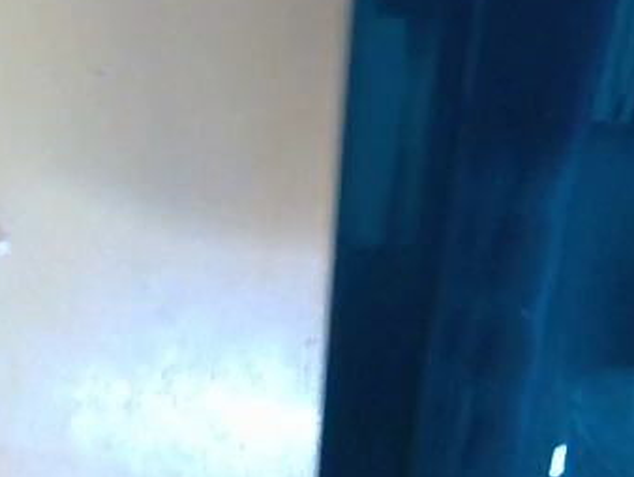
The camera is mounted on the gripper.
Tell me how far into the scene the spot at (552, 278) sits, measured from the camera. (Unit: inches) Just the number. 4.1
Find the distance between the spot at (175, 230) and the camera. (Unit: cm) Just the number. 12.0
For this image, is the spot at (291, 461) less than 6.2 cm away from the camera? no
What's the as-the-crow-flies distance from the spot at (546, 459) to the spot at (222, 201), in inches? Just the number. 2.6
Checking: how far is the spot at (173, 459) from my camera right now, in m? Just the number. 0.139
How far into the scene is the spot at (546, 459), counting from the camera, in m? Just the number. 0.115
